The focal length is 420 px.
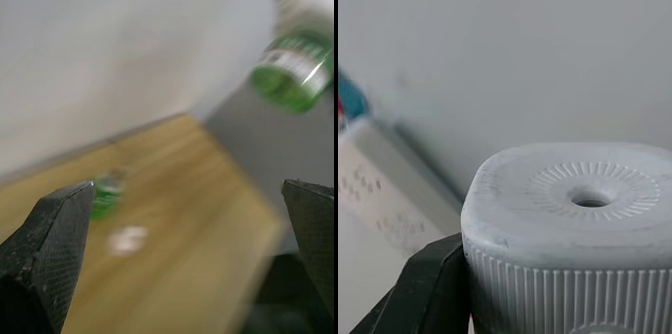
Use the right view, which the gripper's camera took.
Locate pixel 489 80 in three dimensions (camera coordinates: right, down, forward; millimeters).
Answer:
(-8, -47, 240)

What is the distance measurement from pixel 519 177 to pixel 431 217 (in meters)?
0.208

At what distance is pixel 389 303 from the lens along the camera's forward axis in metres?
0.068

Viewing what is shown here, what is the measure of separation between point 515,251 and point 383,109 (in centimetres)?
25.7

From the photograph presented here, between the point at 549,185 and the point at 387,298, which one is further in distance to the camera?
the point at 549,185

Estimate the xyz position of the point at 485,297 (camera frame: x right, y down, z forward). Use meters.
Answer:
(-0.004, 0.025, 0.079)

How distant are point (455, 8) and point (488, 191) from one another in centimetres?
16.0

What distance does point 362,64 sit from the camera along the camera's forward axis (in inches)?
11.44

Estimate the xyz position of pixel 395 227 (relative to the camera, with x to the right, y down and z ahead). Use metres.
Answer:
(-0.082, 0.047, 0.325)

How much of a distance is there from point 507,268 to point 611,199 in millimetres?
32

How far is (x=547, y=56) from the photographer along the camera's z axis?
0.689ft

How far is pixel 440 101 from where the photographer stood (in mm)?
273

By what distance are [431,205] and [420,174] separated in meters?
0.024

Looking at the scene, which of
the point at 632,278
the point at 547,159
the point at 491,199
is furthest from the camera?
the point at 547,159

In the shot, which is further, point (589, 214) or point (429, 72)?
point (429, 72)

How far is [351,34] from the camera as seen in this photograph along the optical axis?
28.0 centimetres

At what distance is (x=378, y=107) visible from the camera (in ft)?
1.012

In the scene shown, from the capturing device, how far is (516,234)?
2.85 inches

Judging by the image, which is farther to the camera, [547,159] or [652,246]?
[547,159]

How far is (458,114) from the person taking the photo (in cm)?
27.1

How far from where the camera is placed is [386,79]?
0.287 m

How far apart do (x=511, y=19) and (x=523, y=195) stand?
0.144 metres

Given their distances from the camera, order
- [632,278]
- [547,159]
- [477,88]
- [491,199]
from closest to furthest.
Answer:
1. [632,278]
2. [491,199]
3. [547,159]
4. [477,88]
